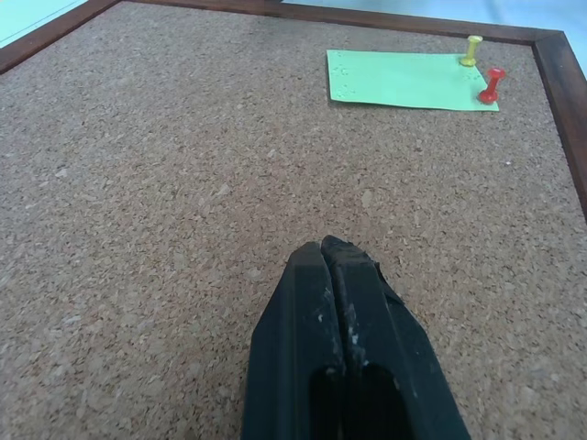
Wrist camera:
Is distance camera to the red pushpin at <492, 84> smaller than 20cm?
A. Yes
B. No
A.
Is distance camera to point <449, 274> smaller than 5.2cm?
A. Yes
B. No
B.
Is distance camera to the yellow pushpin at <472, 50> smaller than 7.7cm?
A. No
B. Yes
A.
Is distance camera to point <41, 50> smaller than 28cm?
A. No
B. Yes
B.
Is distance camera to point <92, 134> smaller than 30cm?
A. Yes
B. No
A.
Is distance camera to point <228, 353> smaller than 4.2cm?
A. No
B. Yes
A.
